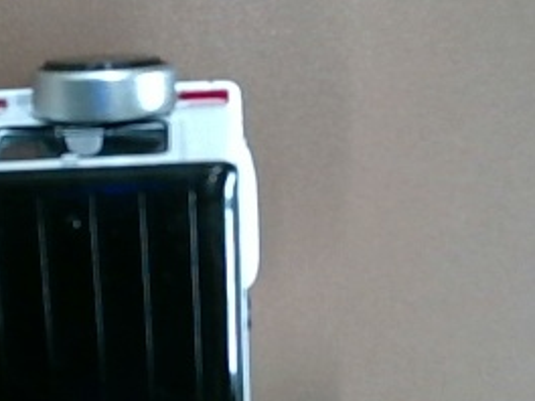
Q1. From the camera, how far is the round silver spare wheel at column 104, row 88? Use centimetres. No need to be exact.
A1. Around 11 cm.

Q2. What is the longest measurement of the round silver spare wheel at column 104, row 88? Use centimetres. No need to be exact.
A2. Around 2 cm.

